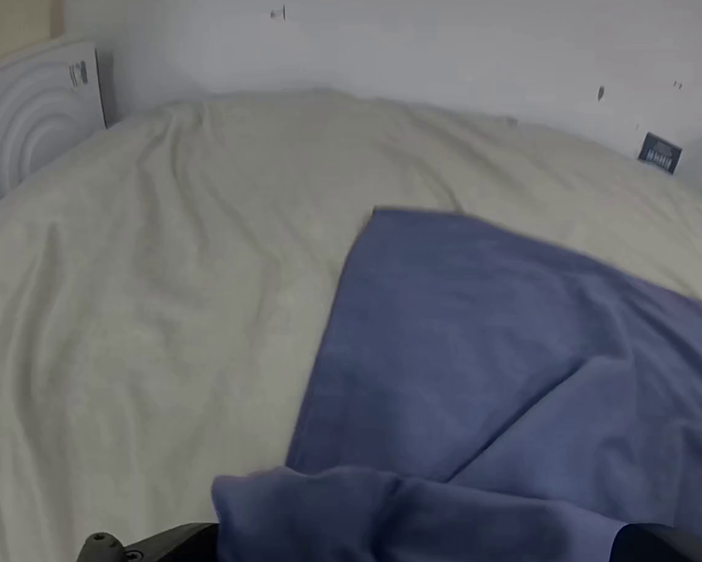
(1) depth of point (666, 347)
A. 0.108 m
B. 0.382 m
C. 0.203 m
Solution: C.
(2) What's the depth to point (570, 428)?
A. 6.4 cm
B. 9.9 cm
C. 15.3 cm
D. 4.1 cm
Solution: C.
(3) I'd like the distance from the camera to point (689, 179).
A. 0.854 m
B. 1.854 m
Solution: A.
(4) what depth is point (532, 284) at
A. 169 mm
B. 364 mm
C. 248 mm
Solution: C.
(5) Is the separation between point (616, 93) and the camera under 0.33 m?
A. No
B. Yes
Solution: A.
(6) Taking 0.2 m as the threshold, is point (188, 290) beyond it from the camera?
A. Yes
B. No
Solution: A.
